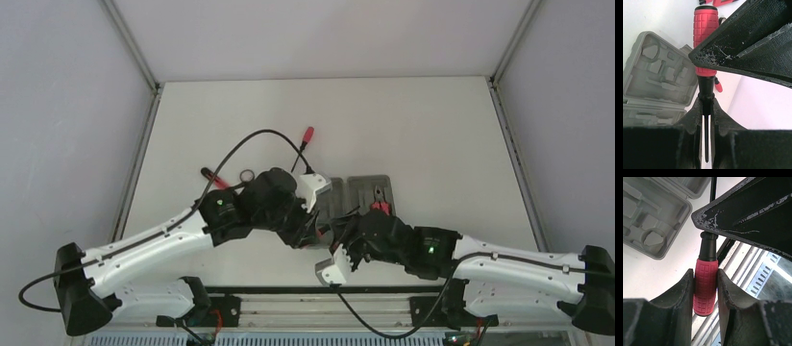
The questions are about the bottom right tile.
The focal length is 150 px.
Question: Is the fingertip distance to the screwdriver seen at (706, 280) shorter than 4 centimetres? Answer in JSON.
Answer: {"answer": true}

